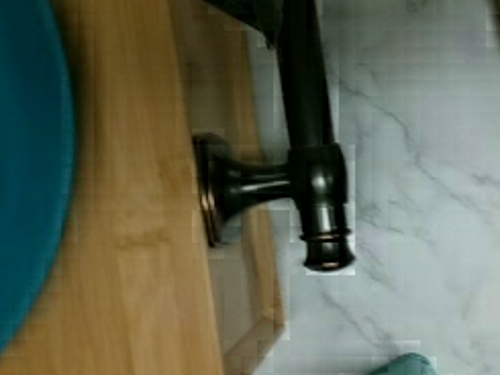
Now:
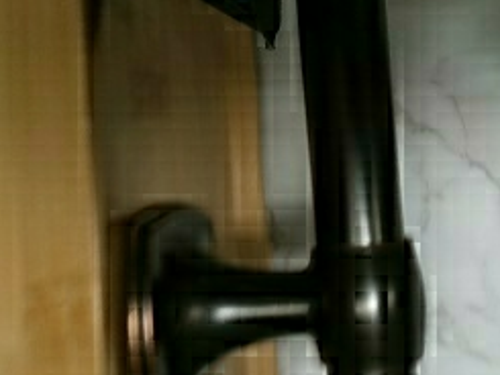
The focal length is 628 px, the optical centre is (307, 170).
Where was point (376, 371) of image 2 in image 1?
[323, 206]
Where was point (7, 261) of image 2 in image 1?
[147, 151]
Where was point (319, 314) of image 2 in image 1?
[293, 183]
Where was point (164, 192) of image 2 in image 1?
[208, 127]
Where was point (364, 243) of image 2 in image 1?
[313, 145]
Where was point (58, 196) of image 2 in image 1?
[170, 120]
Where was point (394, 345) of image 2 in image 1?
[332, 195]
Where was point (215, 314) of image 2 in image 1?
[240, 185]
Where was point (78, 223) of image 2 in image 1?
[180, 131]
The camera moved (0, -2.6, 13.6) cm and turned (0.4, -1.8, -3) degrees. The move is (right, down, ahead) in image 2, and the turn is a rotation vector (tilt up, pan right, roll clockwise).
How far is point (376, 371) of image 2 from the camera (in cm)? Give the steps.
Same point in image 1: (323, 206)
Lens distortion: small
Corrected for the turn = (323, 206) rotated by (-0.4, 1.8, 3) degrees = (341, 212)
Disparity in y = 212 − 371 = -159 px
Pixels from centre = 212 − 170 = 42 px
Depth = (focal length × move down − pixels from centre × move ahead) / disparity = (628 × (-2.6) − 42 × 13.6) / (-159) = (-1632.8 − 571.2) / (-159) = -2204 / (-159) = 13.9 cm
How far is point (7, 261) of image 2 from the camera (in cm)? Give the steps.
Same point in image 1: (147, 151)
Lens distortion: small
Corrected for the turn = (147, 151) rotated by (-0.4, 1.8, 3) degrees = (169, 148)
Disparity in x = 169 − 7 = 162 px
Pixels from centre = 169 − 307 = -138 px
Depth = (focal length × move right − pixels from centre × move ahead) / disparity = (628 × 0 − (-138) × 13.6) / 162 = (0 − (-1876.8)) / 162 = 1876.8 / 162 = 11.6 cm
